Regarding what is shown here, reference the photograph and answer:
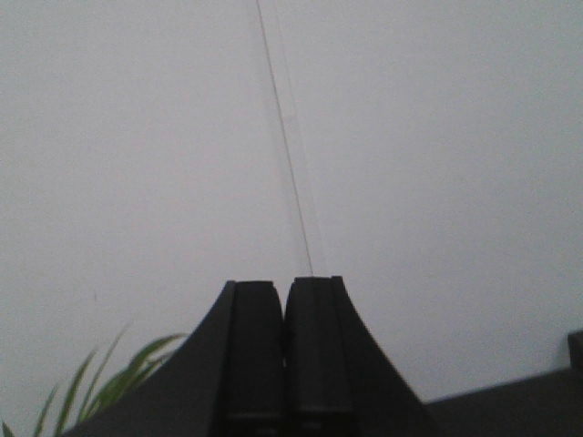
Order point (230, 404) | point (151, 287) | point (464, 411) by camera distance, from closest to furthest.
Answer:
point (230, 404) < point (151, 287) < point (464, 411)

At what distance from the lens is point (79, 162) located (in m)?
0.742

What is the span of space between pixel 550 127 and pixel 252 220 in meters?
0.573

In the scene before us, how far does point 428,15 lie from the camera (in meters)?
0.805

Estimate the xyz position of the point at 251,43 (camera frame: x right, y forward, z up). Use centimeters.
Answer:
(-5.3, 77.2, 26.6)

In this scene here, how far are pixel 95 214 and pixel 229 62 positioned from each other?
33.9 centimetres

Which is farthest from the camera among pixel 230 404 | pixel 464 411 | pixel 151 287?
pixel 464 411

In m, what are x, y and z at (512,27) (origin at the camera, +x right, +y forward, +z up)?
(0.416, 0.823, 0.310)

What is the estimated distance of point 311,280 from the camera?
0.354ft

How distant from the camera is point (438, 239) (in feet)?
2.680

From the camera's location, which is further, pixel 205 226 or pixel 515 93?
pixel 515 93

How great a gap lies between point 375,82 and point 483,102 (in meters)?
0.202

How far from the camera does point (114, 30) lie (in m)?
0.748

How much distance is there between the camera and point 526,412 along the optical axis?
78.2cm

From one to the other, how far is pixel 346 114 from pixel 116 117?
0.391 metres

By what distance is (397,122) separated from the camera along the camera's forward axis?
0.801 m

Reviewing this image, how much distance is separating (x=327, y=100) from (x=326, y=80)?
3.5 cm

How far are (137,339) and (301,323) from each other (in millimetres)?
743

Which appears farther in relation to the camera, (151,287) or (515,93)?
(515,93)

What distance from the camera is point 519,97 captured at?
82.7 centimetres

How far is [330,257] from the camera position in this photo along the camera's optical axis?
794mm

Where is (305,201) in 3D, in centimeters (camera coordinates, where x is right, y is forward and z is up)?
(4.0, 78.4, -0.5)

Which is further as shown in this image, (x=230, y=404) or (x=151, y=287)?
(x=151, y=287)
